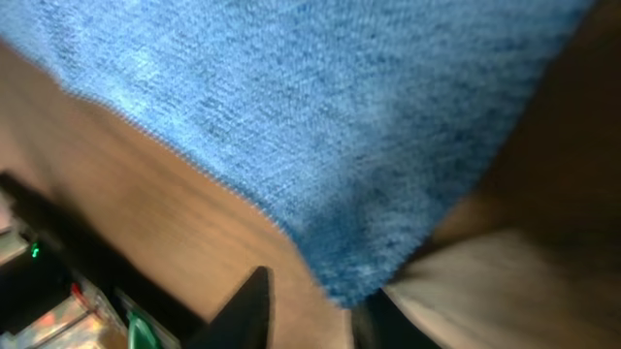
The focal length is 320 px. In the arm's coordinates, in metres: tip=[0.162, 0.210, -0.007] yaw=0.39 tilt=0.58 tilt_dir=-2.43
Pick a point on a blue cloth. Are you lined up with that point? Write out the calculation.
Blue cloth: at (340, 103)
Spot straight below the gripper: (325, 263)
Offset right in the picture ≈ 0.004 m
Offset up in the picture ≈ 0.057 m
Picture right, in the arm's axes = (cos(yaw), sin(yaw)) = (cos(0.39), sin(0.39)) = (0.925, 0.380)
Picture up, in the arm's axes = (-sin(yaw), cos(yaw)) = (-0.380, 0.925)
Move = offset right × picture right + offset up × picture up = 0.004 × (0.925, 0.380) + 0.057 × (-0.380, 0.925) = (-0.018, 0.054) m
Goal = tip + move = (0.162, 0.210) + (-0.018, 0.054) = (0.144, 0.264) m
Distance to move = √((-0.018)² + 0.054²) = 0.057 m
Lined up (within 0.02 m)? 0.057 ≥ 0.02, so no
